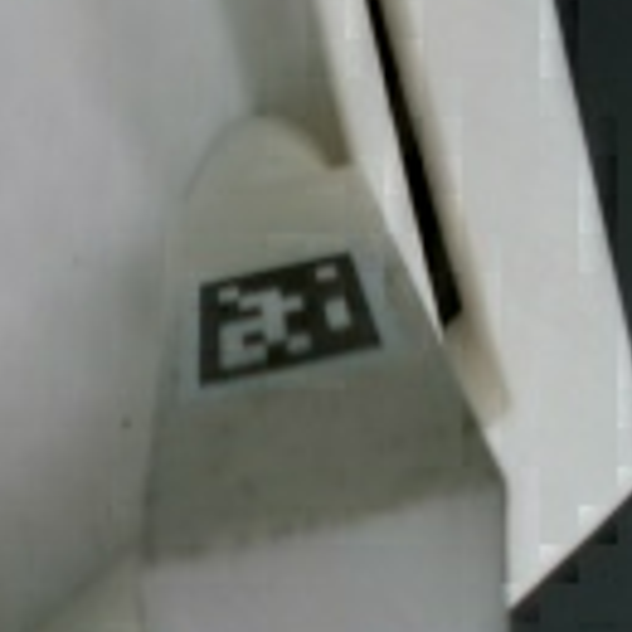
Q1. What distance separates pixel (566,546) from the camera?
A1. about 13.8 centimeters

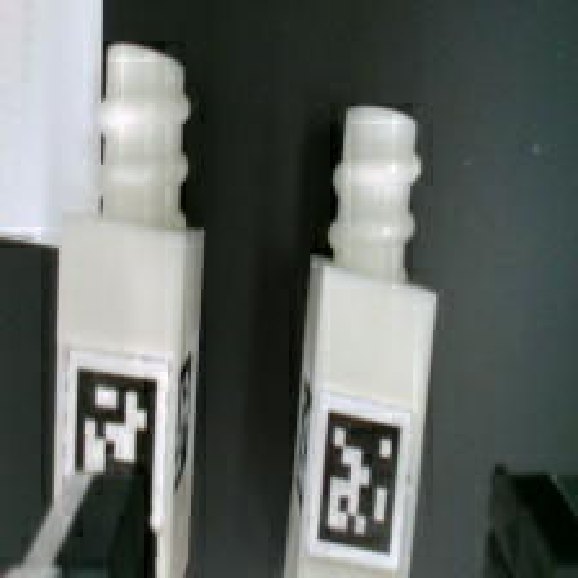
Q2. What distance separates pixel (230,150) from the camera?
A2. about 12.9 centimeters

